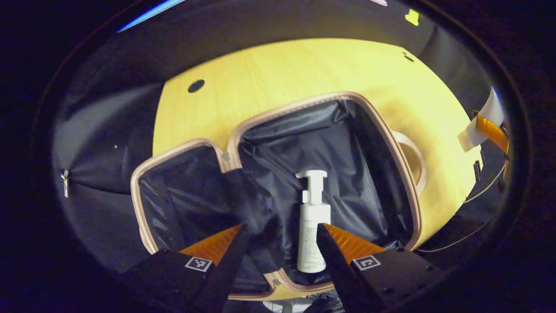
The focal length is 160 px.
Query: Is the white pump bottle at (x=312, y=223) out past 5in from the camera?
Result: yes
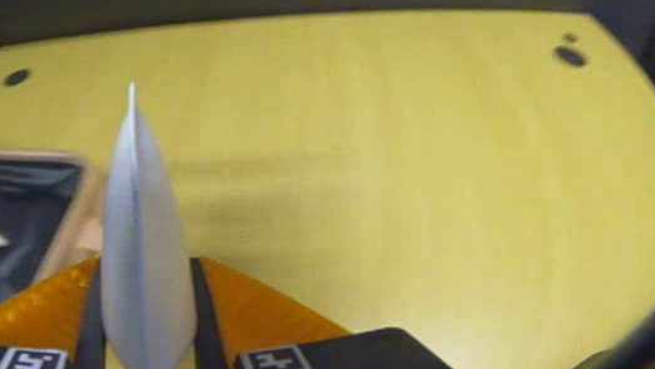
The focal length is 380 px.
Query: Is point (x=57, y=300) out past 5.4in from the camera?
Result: no
